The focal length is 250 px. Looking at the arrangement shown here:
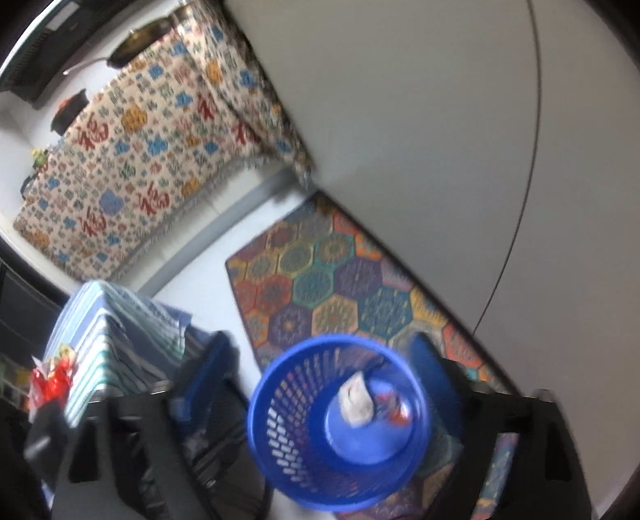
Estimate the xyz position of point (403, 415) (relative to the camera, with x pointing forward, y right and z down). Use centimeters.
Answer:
(38.3, 15.5, 28.7)

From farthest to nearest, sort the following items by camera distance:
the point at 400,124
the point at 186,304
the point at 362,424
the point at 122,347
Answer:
the point at 186,304
the point at 362,424
the point at 122,347
the point at 400,124

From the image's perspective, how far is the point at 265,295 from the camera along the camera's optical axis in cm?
76.9

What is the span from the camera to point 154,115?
58.2 cm

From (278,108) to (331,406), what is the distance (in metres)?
0.668

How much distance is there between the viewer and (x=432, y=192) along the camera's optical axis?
0.899 feet

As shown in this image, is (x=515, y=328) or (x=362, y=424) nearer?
(x=515, y=328)

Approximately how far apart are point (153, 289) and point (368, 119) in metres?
1.151

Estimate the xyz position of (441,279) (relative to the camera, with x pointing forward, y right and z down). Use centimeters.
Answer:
(40.6, 21.2, 3.3)

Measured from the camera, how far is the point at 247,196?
0.989 meters

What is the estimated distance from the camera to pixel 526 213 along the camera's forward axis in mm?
153

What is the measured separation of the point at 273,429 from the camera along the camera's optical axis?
0.333 metres

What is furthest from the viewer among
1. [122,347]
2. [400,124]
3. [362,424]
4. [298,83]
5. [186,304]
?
[186,304]

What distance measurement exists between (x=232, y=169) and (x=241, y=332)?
58.9 cm

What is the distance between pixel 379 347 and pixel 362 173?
29.4 cm

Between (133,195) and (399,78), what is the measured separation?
35.52 inches

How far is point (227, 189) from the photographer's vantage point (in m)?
0.919

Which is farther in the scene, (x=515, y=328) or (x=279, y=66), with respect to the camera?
(x=279, y=66)

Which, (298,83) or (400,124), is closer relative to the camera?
(400,124)

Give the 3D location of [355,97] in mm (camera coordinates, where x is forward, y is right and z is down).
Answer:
(268, 45, -204)

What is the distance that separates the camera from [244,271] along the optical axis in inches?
34.10

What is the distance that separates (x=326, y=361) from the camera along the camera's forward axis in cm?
39.6

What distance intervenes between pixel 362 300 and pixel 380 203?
0.278 metres
